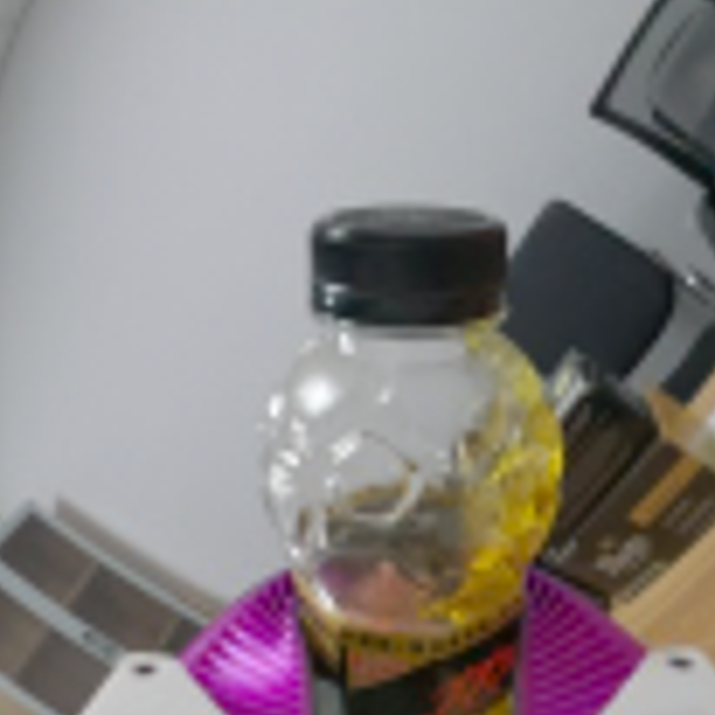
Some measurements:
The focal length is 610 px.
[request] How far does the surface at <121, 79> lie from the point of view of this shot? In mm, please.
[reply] Its depth is about 1632 millimeters.
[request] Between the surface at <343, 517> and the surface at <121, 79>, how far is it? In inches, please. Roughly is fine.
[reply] Around 75 inches.
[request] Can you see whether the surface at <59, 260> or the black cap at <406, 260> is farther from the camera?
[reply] That's the surface at <59, 260>.
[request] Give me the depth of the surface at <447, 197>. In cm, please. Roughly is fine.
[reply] About 155 centimeters.
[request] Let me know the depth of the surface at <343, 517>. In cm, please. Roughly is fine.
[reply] Maybe 10 centimeters.
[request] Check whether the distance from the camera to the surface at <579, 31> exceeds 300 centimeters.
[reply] No
